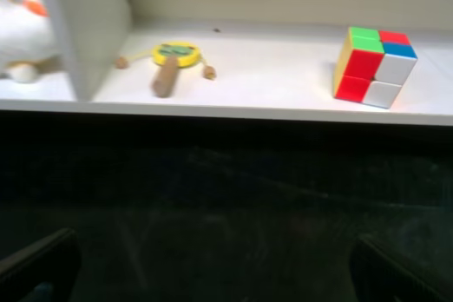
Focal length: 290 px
### Relative to my gripper, is the small puzzle cube on the left or the right?
The answer is right.

### In the approach direction, what's the distance between the fingertips and the small puzzle cube? No need to be exact.
Approximately 17 centimetres.

